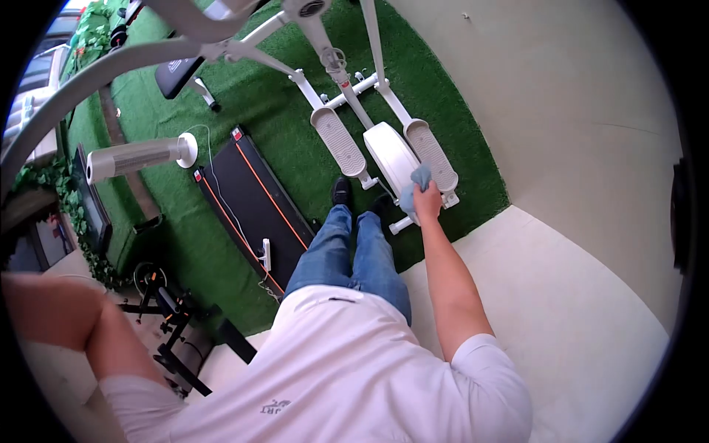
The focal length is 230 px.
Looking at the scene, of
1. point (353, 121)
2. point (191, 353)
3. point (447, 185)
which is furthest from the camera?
point (191, 353)

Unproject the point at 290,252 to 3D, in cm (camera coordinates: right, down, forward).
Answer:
(-32.4, 21.4, 135.5)

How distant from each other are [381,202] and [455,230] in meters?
0.528

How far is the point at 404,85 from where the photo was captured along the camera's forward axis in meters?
1.089

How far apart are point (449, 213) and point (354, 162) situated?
74.8cm

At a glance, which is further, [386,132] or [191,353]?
[191,353]

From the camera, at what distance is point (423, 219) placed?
54.1 centimetres

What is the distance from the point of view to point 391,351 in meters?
0.253

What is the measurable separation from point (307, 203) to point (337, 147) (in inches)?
19.30

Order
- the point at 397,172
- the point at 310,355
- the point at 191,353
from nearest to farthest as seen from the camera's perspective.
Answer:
1. the point at 310,355
2. the point at 397,172
3. the point at 191,353

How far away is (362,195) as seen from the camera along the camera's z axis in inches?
51.87

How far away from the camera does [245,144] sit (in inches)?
48.44

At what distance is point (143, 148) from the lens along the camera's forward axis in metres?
1.373

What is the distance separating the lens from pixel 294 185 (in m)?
1.366

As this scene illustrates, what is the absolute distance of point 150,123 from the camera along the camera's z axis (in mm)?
1277

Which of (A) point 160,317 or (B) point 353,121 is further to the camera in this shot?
(A) point 160,317

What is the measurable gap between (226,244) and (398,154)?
136.4 centimetres

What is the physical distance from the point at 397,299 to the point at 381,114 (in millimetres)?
978

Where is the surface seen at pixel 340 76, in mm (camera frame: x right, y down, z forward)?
(-12, -511, 714)

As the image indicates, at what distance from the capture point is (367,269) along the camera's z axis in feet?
2.394

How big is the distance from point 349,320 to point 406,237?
1.079 meters

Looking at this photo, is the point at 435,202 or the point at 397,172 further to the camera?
the point at 397,172

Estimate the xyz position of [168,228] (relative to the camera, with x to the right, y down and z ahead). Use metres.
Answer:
(-1.509, 0.096, 1.538)
